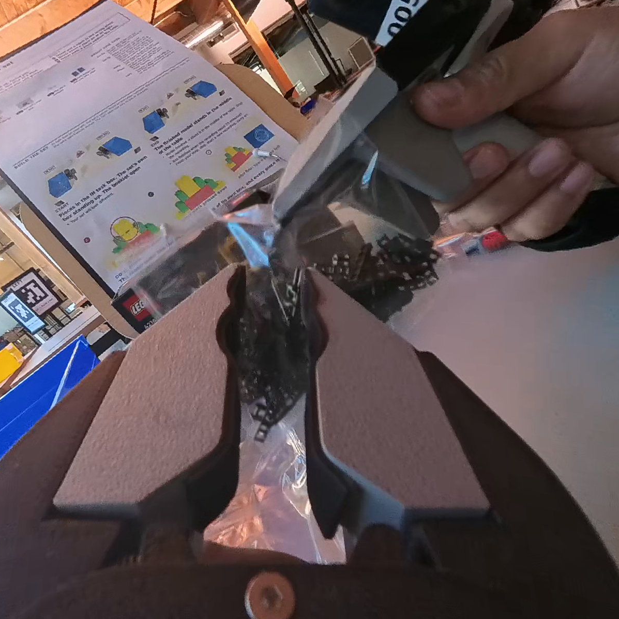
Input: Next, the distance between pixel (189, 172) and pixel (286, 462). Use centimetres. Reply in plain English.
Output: A straight line from pixel (189, 172) to pixel (286, 462) would be 36.7 cm long.
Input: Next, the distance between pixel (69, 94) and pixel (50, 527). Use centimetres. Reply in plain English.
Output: A straight line from pixel (69, 94) to pixel (50, 527) would be 59.9 cm long.
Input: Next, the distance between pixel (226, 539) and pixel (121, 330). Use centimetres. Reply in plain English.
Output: A straight line from pixel (226, 539) to pixel (121, 330) would be 26.9 cm long.
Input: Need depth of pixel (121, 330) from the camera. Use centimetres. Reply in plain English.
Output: The camera is separated from pixel (121, 330) by 41.2 cm.
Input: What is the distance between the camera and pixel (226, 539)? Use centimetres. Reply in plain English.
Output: The range from the camera to pixel (226, 539) is 21.2 cm.
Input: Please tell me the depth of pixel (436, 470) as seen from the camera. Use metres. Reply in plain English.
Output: The camera is separated from pixel (436, 470) by 0.071 m.
